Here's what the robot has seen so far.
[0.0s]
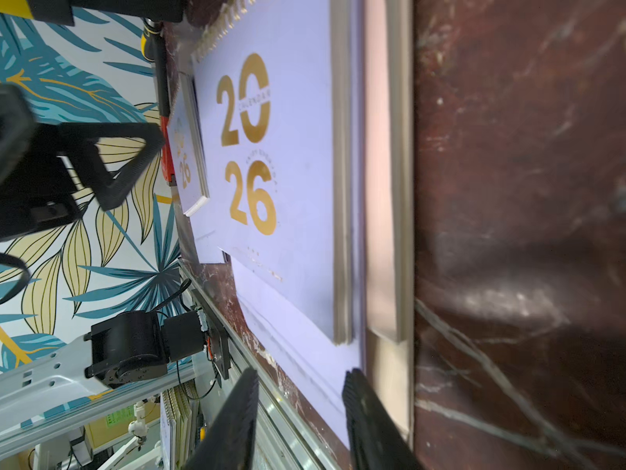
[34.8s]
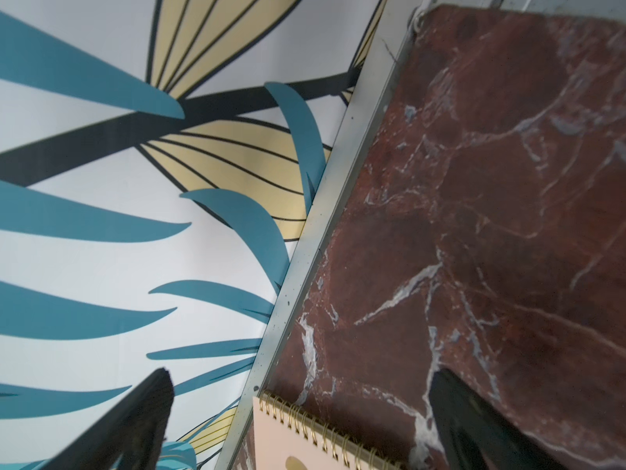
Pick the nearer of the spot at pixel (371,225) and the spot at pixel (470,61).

the spot at pixel (470,61)

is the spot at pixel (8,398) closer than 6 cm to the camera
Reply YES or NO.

NO

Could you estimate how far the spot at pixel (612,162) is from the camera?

8.5 cm

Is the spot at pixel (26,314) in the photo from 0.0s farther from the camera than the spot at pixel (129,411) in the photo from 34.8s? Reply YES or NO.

YES

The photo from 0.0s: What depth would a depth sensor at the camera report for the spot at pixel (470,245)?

8.3 cm

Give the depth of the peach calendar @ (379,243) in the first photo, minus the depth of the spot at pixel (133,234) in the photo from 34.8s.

-3.7 cm

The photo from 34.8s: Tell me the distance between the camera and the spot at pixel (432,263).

12.5 cm

